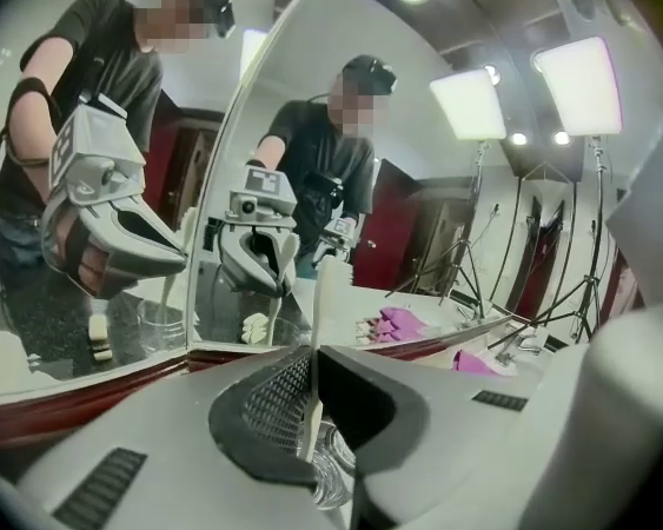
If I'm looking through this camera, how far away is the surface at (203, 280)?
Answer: 18.5 inches.
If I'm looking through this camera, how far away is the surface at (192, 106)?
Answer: 44.0 inches.
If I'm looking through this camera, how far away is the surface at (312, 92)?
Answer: 46.9 inches.
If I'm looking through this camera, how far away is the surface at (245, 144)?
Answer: 45.2 inches.
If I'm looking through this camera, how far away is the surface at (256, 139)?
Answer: 46.3 inches.
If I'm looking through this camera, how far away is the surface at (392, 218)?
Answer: 73.4 inches.
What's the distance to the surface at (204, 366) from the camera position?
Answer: 4.7 inches.
